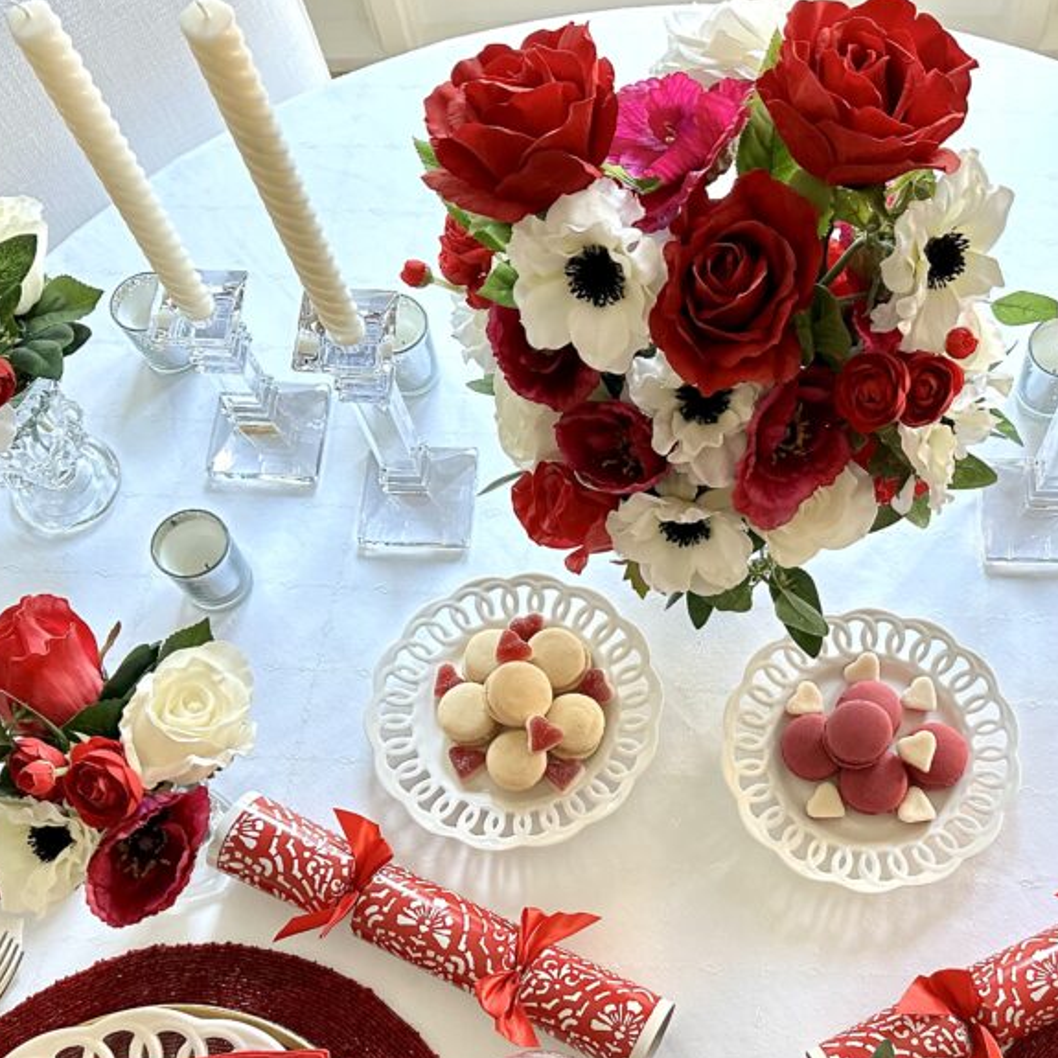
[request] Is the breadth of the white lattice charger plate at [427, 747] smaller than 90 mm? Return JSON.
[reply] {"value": false}
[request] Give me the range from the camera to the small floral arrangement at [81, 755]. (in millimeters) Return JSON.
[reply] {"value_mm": 982}
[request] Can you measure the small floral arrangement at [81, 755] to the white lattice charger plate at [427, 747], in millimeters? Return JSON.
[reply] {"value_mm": 254}
